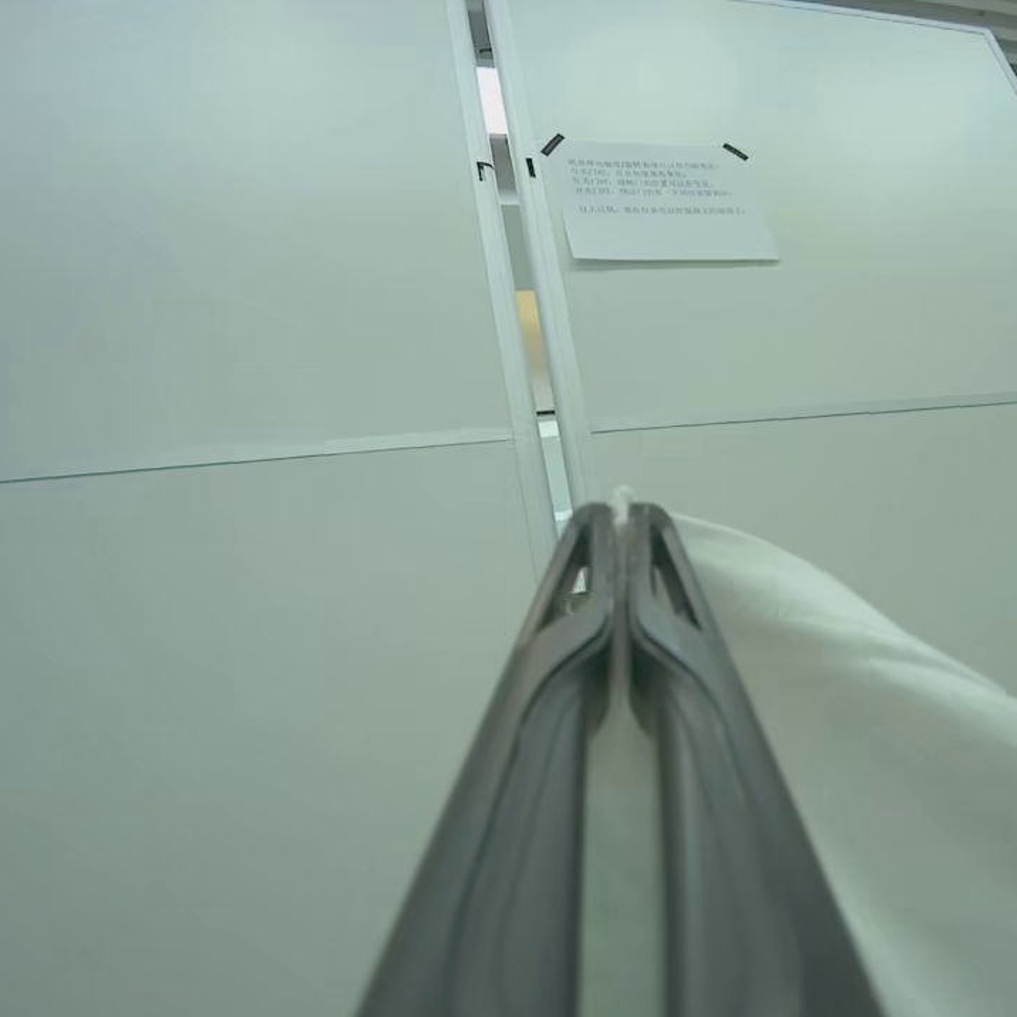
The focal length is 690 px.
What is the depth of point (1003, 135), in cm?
97.2
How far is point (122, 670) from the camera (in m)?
0.517
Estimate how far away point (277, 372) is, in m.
0.630
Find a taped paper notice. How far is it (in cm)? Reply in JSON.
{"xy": [663, 199], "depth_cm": 79.0}
